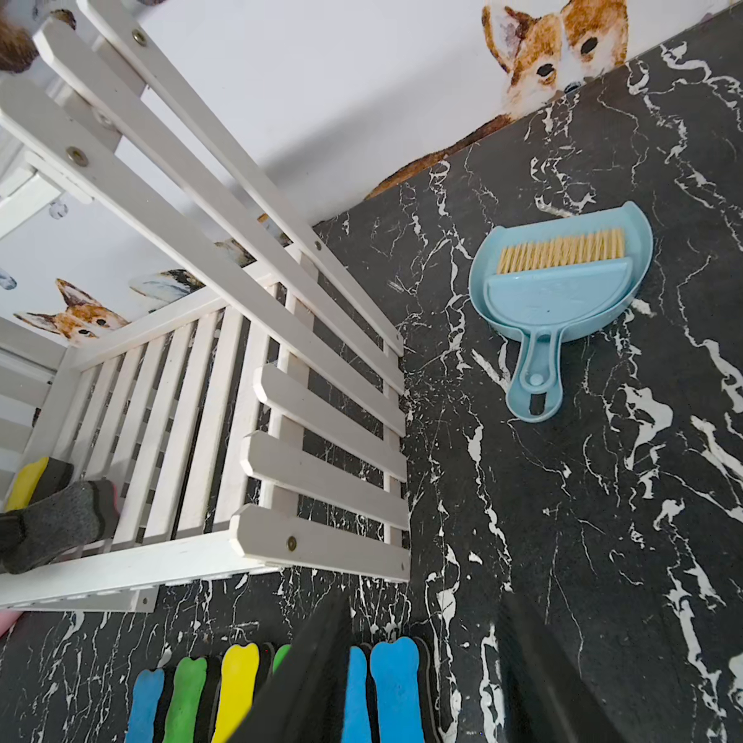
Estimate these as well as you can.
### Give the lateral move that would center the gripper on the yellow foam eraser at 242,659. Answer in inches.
Left by 5.7 in.

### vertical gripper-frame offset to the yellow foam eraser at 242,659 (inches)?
Down by 9.6 in.

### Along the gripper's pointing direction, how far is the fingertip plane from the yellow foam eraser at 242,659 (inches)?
5.4 in.

